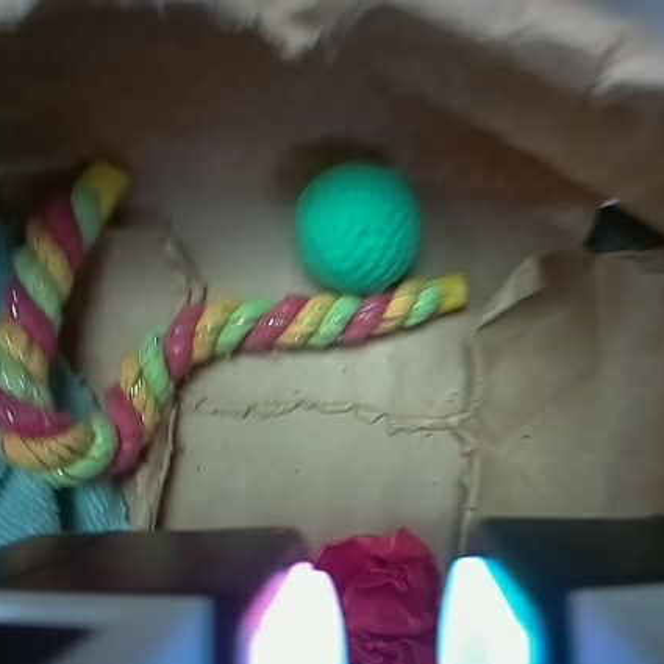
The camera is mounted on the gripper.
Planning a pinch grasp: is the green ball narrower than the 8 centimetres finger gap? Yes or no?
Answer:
Yes.
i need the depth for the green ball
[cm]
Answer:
15.8
